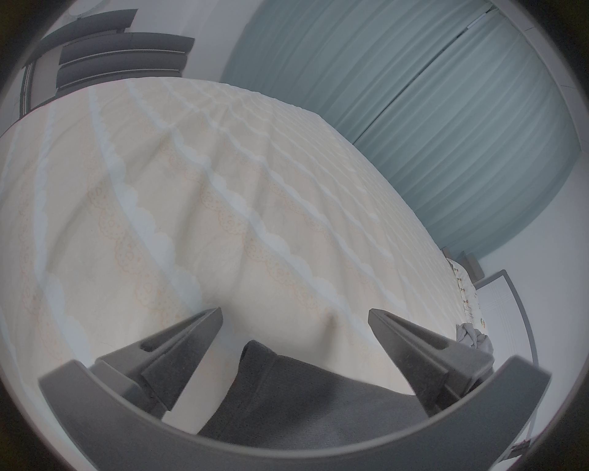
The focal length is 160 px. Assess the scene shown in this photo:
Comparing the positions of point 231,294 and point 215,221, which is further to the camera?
point 215,221

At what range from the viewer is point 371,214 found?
309 mm

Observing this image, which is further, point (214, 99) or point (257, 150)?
point (214, 99)

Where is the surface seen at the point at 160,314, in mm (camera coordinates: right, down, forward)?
(-73, 43, 65)

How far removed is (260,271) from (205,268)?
4.0 centimetres

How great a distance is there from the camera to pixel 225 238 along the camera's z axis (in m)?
0.113

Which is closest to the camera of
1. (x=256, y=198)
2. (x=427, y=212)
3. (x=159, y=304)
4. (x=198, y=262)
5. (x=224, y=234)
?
(x=159, y=304)

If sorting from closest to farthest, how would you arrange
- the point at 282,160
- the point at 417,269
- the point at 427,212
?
the point at 282,160 → the point at 417,269 → the point at 427,212

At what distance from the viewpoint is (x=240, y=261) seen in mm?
111

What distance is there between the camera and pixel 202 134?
0.164 meters

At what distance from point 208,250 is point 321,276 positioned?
10.0 cm

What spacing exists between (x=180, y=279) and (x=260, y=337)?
0.202 ft

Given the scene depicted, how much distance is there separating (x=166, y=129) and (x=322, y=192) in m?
0.232

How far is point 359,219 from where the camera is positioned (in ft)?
0.867

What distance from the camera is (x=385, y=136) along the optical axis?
98.4 centimetres

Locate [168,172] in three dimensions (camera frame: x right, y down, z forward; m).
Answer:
(-0.109, -0.055, 0.112)

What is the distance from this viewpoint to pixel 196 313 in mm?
77

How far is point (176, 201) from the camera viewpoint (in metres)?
0.104

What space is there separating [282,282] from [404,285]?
0.243 metres

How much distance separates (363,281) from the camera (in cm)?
17.8

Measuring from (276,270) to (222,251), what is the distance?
0.044 meters

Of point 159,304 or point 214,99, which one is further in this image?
point 214,99

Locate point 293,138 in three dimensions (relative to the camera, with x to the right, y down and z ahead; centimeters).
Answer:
(0.1, -21.8, 32.2)
